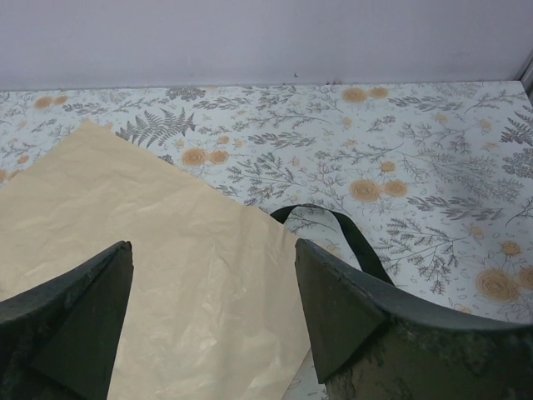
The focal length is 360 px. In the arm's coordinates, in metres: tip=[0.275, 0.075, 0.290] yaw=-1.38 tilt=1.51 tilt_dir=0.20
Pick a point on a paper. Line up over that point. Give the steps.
Paper: pixel (215, 345)
Going straight down, the gripper lands at: (261, 380)
Error right in the picture ≈ -0.049 m
Error up in the picture ≈ 0.037 m
Picture right, in the arm's axes = (cos(yaw), sin(yaw)) = (cos(-1.38), sin(-1.38)) = (0.190, -0.982)
Picture up, in the arm's axes = (-sin(yaw), cos(yaw)) = (0.982, 0.190)
Move = error right × picture right + error up × picture up = -0.049 × (0.190, -0.982) + 0.037 × (0.982, 0.190) = (0.027, 0.055) m
Goal = tip + move = (0.275, 0.075) + (0.027, 0.055) = (0.302, 0.130) m
Length of the move = √(0.027² + 0.055²) = 0.061 m
Lined up before moving (within 0.02 m)? 0.061 ≥ 0.02, so no
